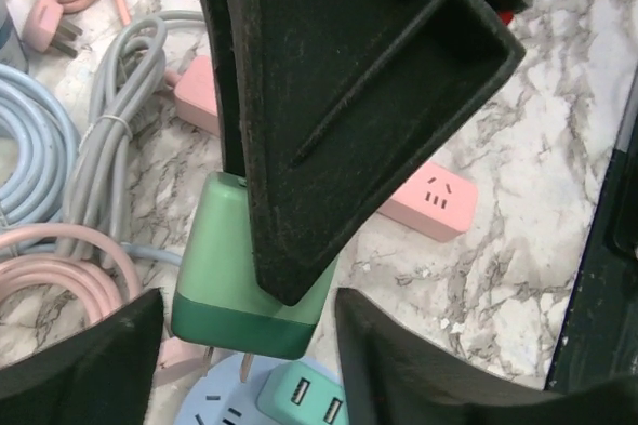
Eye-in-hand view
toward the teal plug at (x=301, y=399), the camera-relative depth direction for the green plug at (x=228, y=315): farther
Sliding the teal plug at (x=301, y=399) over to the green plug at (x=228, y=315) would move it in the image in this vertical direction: up.
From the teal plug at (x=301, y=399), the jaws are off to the left as seen in the photo.
